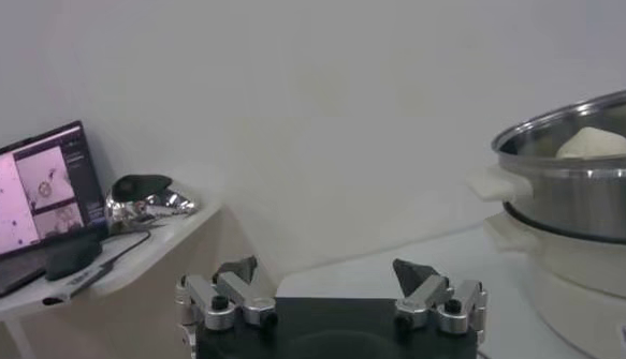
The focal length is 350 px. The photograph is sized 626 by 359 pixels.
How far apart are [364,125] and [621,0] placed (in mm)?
490

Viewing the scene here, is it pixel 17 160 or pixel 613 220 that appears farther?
pixel 17 160

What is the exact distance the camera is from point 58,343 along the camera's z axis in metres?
0.914

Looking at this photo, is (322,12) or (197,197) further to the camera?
(197,197)

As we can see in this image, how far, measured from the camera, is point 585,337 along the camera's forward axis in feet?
1.151

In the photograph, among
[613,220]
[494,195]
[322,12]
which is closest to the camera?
[613,220]

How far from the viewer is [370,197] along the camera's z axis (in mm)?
744

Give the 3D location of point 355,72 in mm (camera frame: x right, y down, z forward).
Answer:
(84, -211, 695)

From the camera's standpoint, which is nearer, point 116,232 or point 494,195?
point 494,195

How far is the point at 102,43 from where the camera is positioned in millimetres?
742

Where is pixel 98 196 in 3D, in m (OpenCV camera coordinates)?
(-0.473, 0.038, 0.773)

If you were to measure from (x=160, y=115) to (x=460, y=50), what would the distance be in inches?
24.56

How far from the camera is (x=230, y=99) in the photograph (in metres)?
0.734

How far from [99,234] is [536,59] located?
94.9 centimetres

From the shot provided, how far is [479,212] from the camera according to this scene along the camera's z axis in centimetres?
72.4

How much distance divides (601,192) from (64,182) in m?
0.938

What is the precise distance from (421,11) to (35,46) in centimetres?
81.4

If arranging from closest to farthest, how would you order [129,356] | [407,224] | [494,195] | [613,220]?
[613,220] → [494,195] → [407,224] → [129,356]

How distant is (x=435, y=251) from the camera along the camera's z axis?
0.691 metres

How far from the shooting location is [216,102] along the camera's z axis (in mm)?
739

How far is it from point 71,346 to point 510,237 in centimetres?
106.2

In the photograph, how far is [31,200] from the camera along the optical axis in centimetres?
81.0

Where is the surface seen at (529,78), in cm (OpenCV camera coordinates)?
(41.0, -19.1, 66.1)
